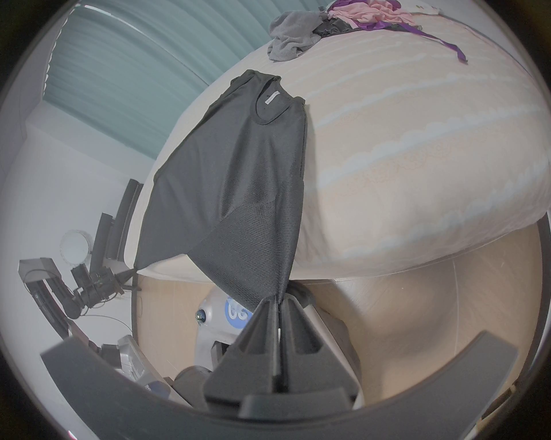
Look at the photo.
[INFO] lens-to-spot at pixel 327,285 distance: 0.466 m
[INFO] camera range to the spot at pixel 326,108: 0.152 m
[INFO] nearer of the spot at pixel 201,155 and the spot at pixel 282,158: The spot at pixel 282,158
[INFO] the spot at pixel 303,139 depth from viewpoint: 0.149 m
